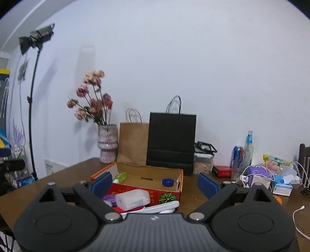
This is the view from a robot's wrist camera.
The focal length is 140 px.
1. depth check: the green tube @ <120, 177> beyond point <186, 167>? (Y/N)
N
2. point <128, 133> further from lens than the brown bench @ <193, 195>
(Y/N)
Y
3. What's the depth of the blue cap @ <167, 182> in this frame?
61.0 cm
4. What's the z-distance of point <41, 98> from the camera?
112.9 cm
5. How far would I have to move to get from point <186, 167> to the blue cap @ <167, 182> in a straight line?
17.8 cm
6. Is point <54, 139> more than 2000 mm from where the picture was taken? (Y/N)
N
